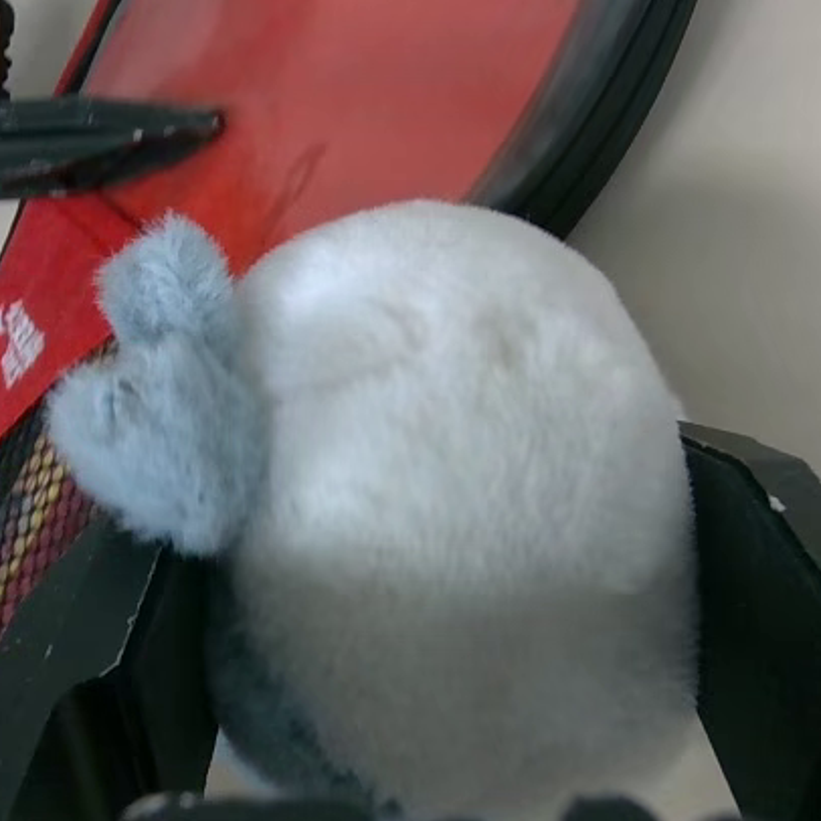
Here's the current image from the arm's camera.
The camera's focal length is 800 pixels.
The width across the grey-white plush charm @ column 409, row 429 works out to 5 centimetres.
